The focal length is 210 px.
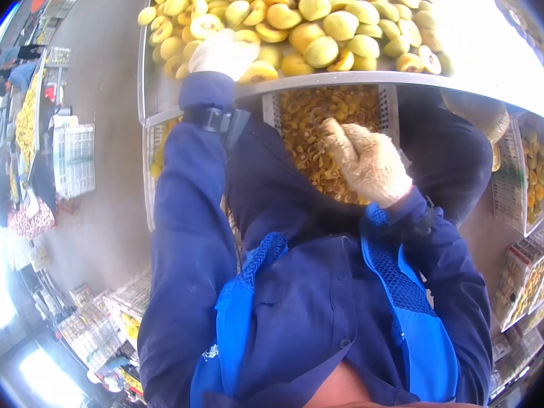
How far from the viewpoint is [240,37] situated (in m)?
0.321

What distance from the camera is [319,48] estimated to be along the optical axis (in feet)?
0.920

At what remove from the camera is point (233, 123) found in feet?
1.031

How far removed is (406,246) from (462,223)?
0.520 feet

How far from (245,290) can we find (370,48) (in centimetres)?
44.1

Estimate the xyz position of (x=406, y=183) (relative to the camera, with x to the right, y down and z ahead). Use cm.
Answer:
(18.9, -2.8, 25.0)

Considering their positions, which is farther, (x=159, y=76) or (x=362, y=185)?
(x=159, y=76)

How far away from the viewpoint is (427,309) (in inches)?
7.24

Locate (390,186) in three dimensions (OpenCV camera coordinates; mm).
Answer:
(156, -23, 245)

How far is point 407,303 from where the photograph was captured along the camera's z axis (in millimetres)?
186

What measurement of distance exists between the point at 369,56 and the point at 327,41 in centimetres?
8.2

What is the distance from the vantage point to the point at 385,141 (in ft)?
0.824

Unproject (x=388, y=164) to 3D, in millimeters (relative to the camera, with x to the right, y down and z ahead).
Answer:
(153, -51, 241)

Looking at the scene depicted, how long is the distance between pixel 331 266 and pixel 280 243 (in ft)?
0.427

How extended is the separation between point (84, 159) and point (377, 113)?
1759mm

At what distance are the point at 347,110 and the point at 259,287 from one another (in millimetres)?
547

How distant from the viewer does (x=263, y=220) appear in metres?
0.412

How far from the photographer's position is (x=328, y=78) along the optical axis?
1.006ft

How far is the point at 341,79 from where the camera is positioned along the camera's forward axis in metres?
0.301
